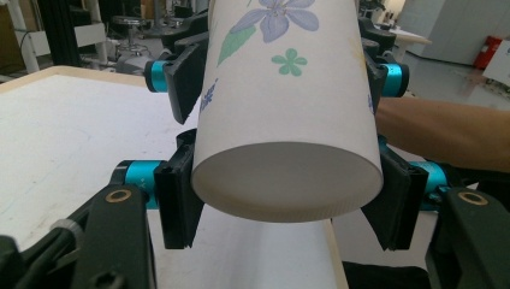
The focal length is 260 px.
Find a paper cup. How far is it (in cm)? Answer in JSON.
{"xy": [288, 165], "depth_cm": 7.2}
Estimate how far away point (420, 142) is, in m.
0.29
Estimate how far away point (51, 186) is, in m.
0.27
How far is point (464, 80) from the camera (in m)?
4.09
